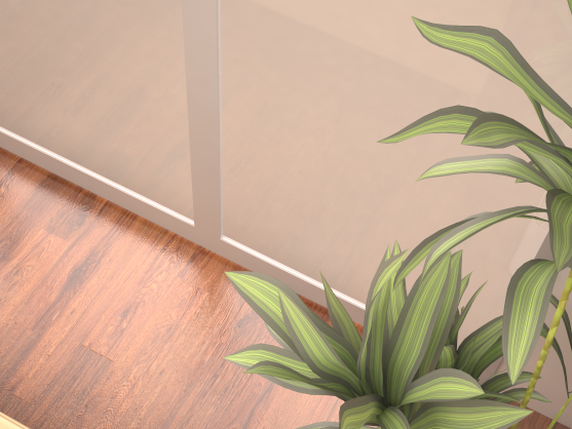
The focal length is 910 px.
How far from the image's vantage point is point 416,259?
1438 mm

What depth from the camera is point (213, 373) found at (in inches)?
112

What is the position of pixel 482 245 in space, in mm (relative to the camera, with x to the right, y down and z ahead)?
(509, 82, 2344)

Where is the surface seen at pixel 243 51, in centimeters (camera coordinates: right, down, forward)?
(-10, -40, 226)

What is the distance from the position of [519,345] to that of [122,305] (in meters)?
1.94

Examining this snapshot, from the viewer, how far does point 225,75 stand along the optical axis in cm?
236

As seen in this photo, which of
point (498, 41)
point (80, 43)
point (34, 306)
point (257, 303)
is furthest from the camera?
point (34, 306)

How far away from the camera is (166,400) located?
2.78 metres

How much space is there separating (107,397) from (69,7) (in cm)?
116

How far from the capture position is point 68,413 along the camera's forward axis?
108 inches

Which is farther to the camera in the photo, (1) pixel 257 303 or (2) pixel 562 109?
(1) pixel 257 303

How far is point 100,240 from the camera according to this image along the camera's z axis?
3.10 m

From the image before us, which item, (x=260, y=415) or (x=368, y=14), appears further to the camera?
(x=260, y=415)

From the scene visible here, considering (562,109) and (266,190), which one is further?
(266,190)

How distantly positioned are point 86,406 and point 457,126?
6.02ft

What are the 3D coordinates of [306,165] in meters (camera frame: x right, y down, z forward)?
(0.06, -0.13, 2.47)

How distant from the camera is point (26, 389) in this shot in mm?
2775

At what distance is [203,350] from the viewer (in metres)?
2.88

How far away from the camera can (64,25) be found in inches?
101

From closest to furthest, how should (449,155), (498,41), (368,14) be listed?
(498,41) → (368,14) → (449,155)

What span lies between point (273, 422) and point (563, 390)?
0.87 metres

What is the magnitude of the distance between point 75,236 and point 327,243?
0.94m

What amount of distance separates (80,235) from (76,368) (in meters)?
0.50
